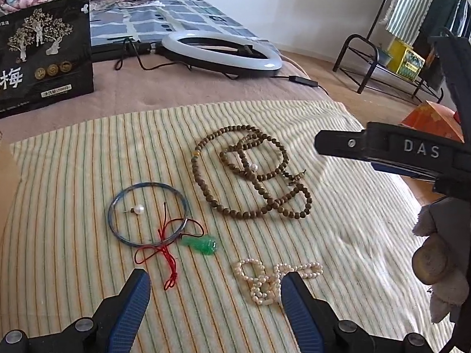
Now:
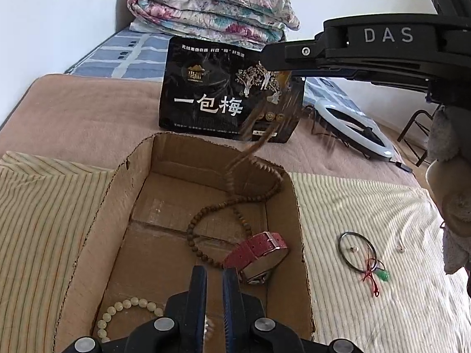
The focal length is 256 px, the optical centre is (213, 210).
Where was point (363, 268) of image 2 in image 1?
[152, 238]
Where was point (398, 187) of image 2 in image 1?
[282, 103]
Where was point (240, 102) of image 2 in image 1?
[19, 70]
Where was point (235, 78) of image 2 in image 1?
[9, 48]
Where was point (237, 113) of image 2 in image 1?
[19, 82]
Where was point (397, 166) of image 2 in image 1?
[290, 80]
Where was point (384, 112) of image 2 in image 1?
[312, 43]
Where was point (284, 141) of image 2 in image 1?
[90, 91]
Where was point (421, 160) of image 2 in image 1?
[362, 85]
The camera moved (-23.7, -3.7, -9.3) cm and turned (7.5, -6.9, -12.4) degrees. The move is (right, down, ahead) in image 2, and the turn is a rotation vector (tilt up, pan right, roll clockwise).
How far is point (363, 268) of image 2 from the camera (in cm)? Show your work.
Same point in image 1: (152, 238)
Lens distortion: too large to triangulate
Depth ≈ 29.9 cm
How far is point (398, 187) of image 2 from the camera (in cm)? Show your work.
Same point in image 1: (282, 103)
Lens distortion: too large to triangulate
Depth ≈ 47.0 cm
